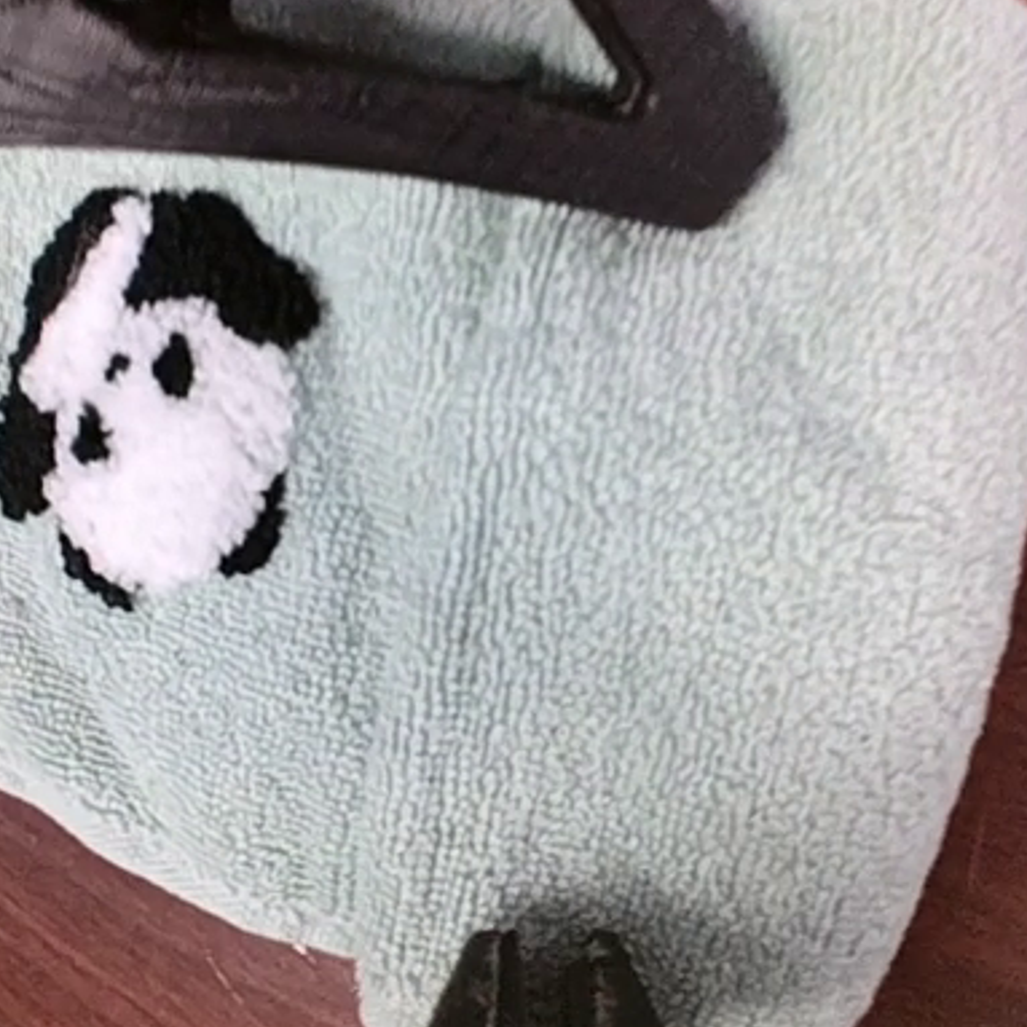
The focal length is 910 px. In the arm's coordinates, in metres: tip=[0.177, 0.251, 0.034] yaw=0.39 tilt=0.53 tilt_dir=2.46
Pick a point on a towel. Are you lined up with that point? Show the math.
Towel: at (588, 601)
Spot straight below the gripper: (551, 955)
Gap right in the picture ≈ 0.004 m
Gap up in the picture ≈ 0.042 m
Picture right, in the arm's axes = (cos(yaw), sin(yaw)) = (cos(0.39), sin(0.39)) = (0.925, 0.380)
Picture up, in the arm's axes = (-sin(yaw), cos(yaw)) = (-0.380, 0.925)
Move = gap right × picture right + gap up × picture up = 0.004 × (0.925, 0.380) + 0.042 × (-0.380, 0.925) = (-0.012, 0.040) m
Target = tip + move = (0.177, 0.251) + (-0.012, 0.040) = (0.165, 0.291) m
Length of the move = √((-0.012)² + 0.040²) = 0.042 m
Lined up (within 0.02 m)? 0.042 ≥ 0.02, so no
